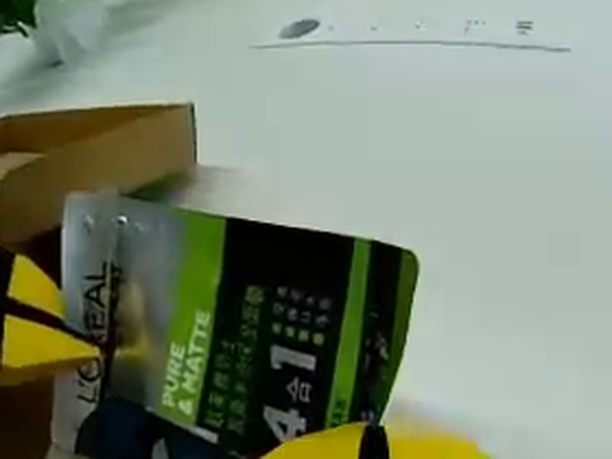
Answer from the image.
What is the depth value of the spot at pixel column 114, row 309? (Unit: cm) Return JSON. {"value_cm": 17.6}
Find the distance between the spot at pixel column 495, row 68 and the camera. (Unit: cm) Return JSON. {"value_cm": 29.7}
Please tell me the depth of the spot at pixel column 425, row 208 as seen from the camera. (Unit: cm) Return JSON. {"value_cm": 23.3}
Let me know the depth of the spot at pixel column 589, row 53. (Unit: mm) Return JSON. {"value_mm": 281}
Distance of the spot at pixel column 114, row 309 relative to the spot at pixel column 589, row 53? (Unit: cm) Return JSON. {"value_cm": 35.0}
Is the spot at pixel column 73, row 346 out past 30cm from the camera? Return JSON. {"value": false}
